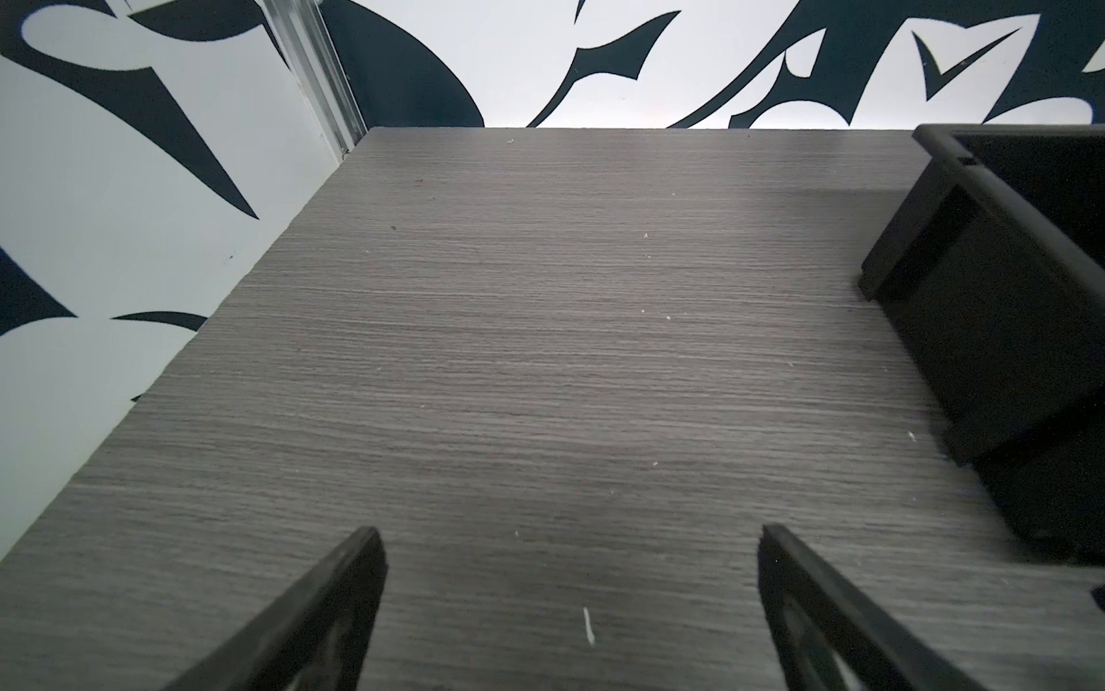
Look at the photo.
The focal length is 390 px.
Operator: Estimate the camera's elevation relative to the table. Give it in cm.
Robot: 16.7 centimeters
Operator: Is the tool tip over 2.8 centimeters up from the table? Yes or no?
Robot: yes
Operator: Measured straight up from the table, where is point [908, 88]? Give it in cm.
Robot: 1.5 centimeters
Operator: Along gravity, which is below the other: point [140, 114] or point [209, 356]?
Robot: point [209, 356]
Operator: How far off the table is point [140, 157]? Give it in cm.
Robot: 5.3 centimeters
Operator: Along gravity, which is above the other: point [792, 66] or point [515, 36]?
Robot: point [515, 36]
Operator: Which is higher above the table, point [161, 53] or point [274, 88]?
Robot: point [161, 53]
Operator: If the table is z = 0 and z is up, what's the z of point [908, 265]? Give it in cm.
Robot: 2.9 centimeters
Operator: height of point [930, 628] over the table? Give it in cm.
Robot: 0.0 centimeters
